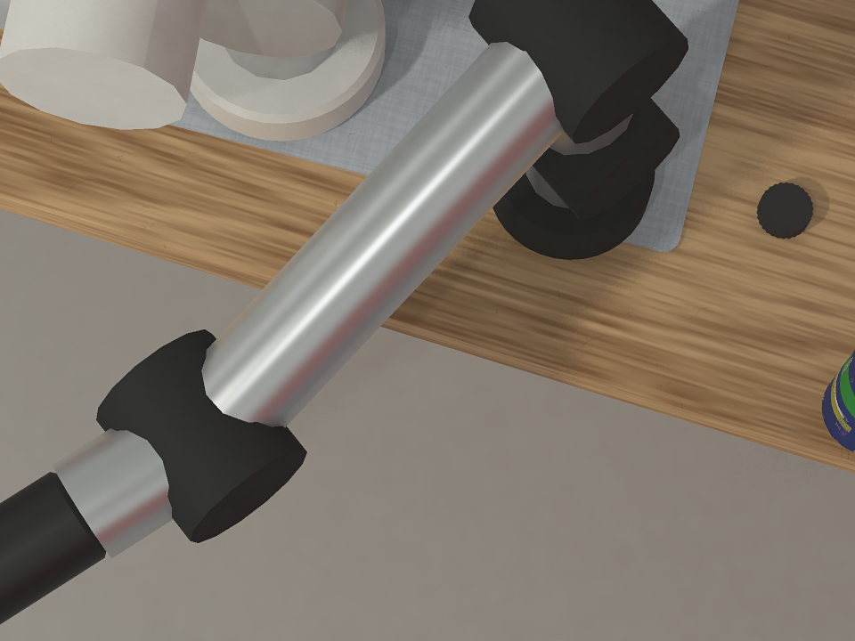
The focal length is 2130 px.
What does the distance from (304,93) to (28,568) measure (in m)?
0.348

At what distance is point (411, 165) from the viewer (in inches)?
40.37

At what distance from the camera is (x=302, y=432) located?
80.56 inches

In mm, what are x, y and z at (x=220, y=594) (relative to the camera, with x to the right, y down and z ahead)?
(-194, 257, 1998)

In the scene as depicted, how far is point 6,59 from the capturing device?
1.017m

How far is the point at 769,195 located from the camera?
4.124 ft

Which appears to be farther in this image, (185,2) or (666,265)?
(666,265)

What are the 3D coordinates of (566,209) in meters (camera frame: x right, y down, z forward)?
(0.080, -0.064, 1.223)

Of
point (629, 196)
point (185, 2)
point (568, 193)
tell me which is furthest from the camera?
point (629, 196)

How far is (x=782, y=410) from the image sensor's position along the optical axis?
1.229 m

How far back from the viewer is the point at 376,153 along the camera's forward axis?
49.95 inches

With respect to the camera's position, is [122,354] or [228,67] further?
[122,354]

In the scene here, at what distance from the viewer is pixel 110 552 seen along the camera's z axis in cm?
105.2

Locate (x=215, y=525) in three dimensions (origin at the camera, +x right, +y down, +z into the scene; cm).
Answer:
(-10.6, 10.3, 106.8)

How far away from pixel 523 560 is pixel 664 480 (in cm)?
15.8

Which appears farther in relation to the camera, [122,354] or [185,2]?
[122,354]

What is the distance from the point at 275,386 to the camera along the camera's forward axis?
3.417 ft

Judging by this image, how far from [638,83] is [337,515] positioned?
106.2 cm

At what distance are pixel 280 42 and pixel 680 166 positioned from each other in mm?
264

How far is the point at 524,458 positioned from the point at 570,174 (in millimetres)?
924

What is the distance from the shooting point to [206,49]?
1249 mm

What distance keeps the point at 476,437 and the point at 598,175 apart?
936 millimetres

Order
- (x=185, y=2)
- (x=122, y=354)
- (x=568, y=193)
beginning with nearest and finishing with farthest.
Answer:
1. (x=185, y=2)
2. (x=568, y=193)
3. (x=122, y=354)
